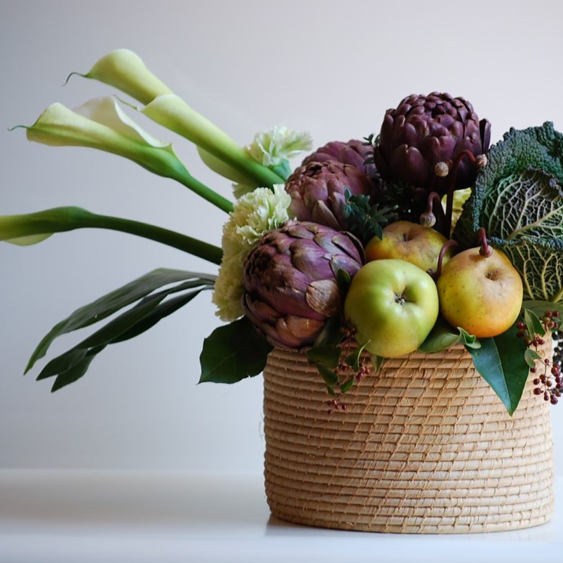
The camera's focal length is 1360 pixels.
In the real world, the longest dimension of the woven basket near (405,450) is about 8.8 inches.
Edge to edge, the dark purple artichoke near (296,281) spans 3.7 inches.
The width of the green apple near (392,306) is 2.8 inches.
